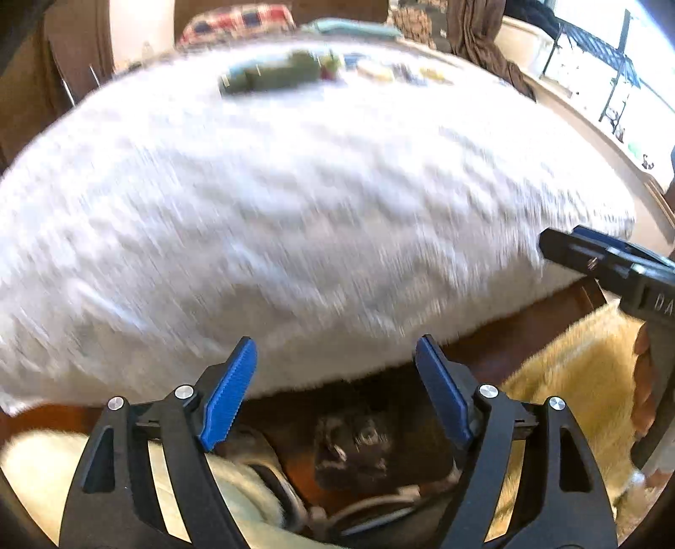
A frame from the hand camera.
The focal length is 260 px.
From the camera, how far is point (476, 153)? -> about 0.157 meters
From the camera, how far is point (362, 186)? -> about 0.128 meters
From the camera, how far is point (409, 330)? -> about 0.178 meters
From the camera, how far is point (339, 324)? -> about 0.149 meters
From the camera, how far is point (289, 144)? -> about 0.136 meters
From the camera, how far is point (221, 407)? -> about 0.073 meters
